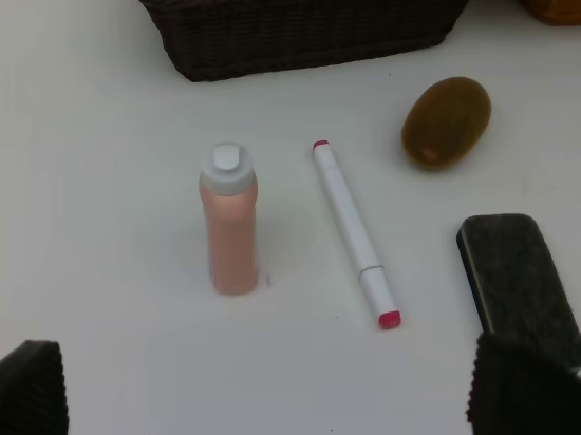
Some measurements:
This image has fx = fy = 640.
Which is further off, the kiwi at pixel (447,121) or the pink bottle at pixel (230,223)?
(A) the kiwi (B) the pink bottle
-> A
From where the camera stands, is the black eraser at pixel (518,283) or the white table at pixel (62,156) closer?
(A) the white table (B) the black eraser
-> B
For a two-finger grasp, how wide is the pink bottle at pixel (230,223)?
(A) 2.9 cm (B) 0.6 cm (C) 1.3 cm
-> A
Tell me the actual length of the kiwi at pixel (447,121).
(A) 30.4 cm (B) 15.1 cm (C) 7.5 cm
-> C
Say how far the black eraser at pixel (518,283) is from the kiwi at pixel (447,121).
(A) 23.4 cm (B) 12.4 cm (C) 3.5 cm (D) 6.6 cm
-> B
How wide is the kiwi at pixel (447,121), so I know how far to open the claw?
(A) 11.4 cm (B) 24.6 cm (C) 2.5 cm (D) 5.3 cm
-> D
